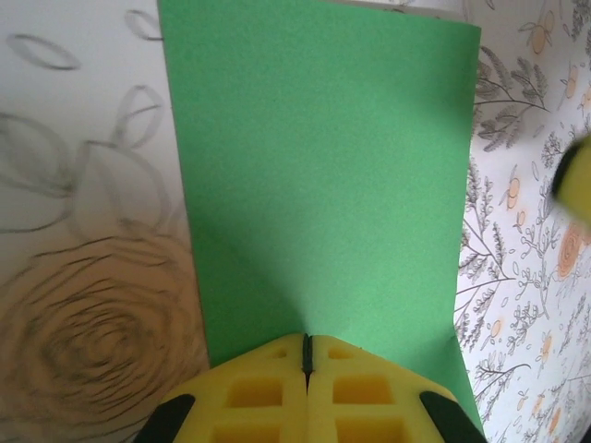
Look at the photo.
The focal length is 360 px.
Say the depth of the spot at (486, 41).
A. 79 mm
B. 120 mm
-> B
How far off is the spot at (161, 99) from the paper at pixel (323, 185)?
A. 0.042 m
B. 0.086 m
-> A
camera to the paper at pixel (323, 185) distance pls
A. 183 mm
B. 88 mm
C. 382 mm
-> B
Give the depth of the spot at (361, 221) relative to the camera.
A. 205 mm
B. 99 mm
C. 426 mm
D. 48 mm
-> B
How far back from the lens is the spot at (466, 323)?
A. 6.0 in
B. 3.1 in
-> A
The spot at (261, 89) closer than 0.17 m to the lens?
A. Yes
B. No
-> A
